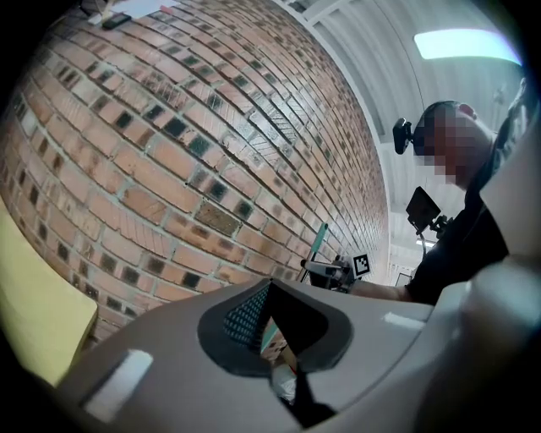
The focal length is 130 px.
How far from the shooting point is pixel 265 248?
0.411 m

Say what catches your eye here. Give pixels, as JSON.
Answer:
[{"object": "mop", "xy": [320, 241]}]

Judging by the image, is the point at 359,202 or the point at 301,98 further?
the point at 359,202

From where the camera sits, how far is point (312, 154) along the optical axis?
0.478 meters

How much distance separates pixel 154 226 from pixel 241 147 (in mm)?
295

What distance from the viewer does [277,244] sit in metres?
0.437

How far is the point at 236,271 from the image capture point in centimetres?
36.2

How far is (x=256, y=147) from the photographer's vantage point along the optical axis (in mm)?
346

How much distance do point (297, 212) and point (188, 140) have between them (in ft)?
1.340

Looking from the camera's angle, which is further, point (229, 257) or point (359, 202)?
point (359, 202)

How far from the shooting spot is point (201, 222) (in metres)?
0.294

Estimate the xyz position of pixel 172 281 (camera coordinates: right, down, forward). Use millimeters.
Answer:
(-256, 171, 262)

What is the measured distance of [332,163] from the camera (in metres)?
0.566

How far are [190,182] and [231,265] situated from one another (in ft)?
0.830

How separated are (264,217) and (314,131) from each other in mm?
426

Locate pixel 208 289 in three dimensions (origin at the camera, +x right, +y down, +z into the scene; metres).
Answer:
(-0.180, 0.216, 0.319)

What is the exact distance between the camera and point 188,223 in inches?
10.87
